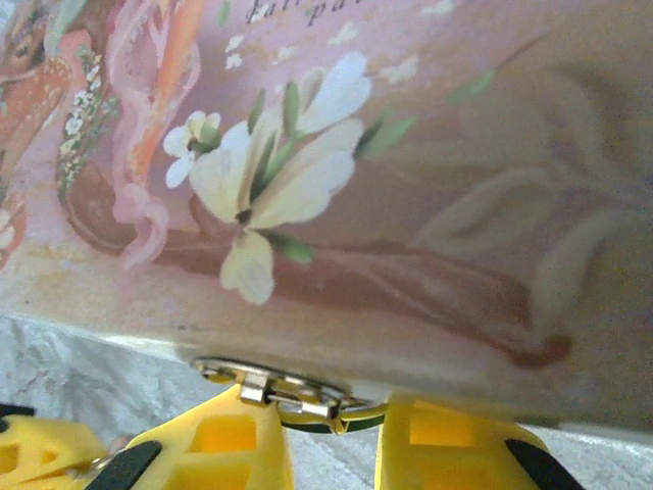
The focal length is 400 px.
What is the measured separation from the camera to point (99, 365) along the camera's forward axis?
33.8 centimetres

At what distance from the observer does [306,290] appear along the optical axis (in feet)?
0.222

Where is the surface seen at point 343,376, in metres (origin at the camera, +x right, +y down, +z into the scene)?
(0.002, 0.021, 0.062)

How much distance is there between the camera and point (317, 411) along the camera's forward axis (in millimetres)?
72

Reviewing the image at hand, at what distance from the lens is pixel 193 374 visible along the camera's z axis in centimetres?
27.8

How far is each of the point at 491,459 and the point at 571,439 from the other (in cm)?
14.1

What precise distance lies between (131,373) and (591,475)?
1.007 ft

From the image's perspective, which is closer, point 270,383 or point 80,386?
point 270,383

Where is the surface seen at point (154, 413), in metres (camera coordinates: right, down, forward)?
(-0.135, 0.131, 0.306)

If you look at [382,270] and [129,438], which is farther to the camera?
[129,438]

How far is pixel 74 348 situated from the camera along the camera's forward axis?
1.164 feet

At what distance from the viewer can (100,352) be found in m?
0.335

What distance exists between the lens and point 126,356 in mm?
316

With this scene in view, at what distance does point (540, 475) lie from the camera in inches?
2.13

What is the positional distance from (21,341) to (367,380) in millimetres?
478

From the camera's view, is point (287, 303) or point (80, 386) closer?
point (287, 303)

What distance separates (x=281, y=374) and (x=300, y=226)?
0.026 metres

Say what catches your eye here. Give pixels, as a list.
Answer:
- metal ring (267,386)
